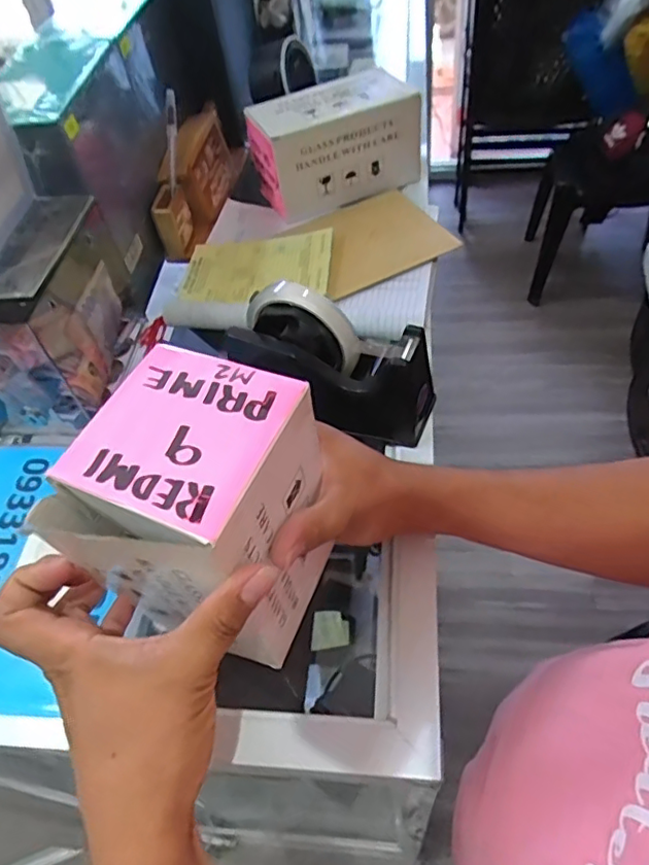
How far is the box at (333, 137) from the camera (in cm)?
66.6
